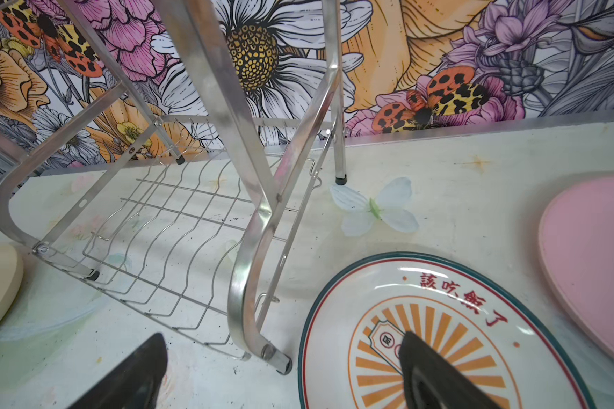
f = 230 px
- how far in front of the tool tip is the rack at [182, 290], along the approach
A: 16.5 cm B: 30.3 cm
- A
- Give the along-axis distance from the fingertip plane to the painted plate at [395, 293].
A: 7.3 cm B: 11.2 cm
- B
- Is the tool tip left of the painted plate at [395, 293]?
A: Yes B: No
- A
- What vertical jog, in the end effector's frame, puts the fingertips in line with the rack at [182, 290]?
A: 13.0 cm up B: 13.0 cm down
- B
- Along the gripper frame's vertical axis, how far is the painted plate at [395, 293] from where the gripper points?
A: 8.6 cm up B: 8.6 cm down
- B
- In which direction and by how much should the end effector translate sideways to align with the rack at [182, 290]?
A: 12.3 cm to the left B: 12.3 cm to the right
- A
